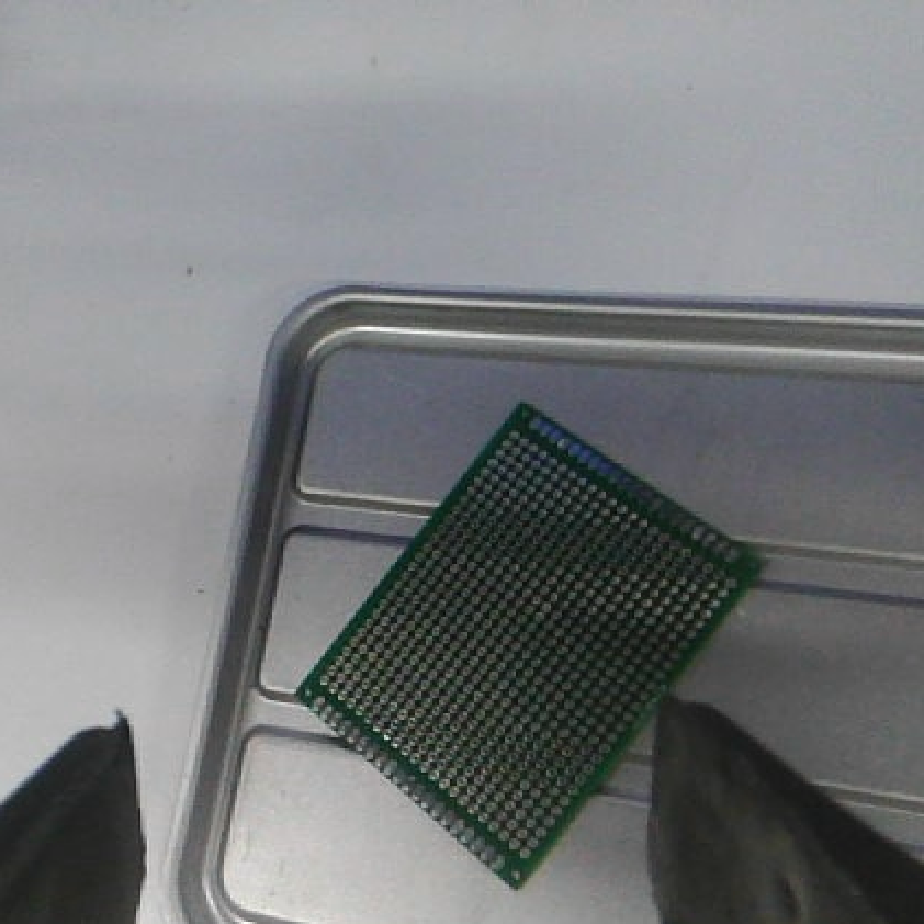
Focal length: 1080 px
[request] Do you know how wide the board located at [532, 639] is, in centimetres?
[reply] 8.1 centimetres
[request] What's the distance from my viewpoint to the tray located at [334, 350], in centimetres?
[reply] 25.1 centimetres
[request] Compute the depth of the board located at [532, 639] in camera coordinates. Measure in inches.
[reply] 8.8 inches
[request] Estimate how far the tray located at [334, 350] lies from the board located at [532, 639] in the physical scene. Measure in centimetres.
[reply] 8.1 centimetres
